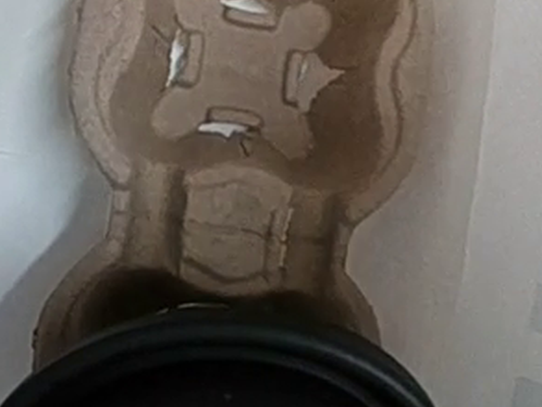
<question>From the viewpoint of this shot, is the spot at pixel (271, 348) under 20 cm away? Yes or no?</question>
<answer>Yes</answer>
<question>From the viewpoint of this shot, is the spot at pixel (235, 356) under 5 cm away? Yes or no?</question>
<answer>No</answer>
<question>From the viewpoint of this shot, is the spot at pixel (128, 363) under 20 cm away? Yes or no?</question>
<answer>Yes</answer>
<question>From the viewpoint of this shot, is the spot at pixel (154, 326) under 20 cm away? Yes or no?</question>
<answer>Yes</answer>
